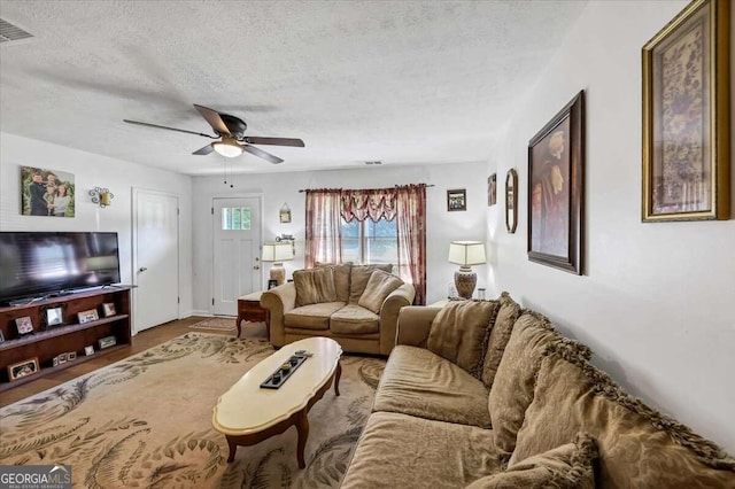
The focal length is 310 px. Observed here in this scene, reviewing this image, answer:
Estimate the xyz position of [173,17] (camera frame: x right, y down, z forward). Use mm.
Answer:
(-885, -1037, 1417)

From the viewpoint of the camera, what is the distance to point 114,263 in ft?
12.5

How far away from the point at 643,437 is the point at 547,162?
1.48 metres

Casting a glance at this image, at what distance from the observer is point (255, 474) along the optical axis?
1771 mm

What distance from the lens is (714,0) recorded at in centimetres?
74

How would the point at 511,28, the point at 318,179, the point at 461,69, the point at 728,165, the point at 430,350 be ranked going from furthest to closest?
the point at 318,179
the point at 430,350
the point at 461,69
the point at 511,28
the point at 728,165

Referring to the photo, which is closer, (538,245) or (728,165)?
(728,165)

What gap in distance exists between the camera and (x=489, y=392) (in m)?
1.74

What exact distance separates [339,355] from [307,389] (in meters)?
0.57

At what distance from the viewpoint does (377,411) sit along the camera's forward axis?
1.60 m

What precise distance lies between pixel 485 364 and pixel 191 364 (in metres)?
2.94

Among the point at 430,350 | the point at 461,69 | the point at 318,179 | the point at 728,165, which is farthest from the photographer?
the point at 318,179

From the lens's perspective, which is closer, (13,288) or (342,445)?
(342,445)

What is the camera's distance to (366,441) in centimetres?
136

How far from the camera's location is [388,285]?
3.76m

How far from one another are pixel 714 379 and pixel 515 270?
188 cm

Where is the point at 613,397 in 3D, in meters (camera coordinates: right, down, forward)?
(0.73, 0.46, 0.92)

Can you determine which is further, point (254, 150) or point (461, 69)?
point (254, 150)

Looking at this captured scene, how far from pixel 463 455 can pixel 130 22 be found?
7.99 feet

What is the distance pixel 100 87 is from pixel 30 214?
84.7 inches

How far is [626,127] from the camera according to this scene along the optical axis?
1.10 meters

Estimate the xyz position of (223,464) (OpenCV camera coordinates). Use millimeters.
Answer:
(-856, 1306, 1840)

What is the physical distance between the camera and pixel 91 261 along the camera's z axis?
3.58 meters
